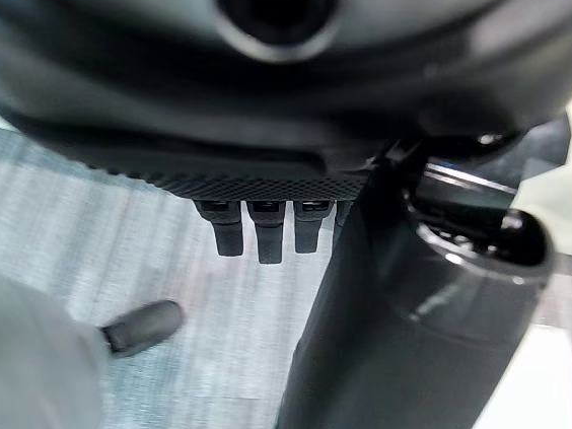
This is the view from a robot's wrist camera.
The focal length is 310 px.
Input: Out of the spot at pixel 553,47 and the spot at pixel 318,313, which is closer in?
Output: The spot at pixel 553,47 is the nearer one.
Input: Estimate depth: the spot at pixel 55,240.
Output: It's 0.567 m away.
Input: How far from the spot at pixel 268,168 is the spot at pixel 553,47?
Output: Looks like 0.054 m.
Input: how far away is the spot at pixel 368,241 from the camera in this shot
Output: 0.068 m or so.
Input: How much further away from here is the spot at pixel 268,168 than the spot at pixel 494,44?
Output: About 0.022 m.
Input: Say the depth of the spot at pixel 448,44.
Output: About 0.050 m from the camera.
